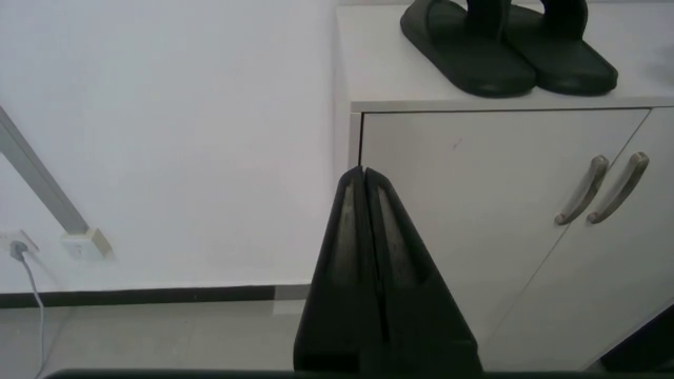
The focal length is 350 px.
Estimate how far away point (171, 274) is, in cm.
73.5
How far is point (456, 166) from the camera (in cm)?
27.2
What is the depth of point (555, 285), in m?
0.415
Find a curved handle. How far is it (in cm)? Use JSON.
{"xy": [639, 159], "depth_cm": 27.6}
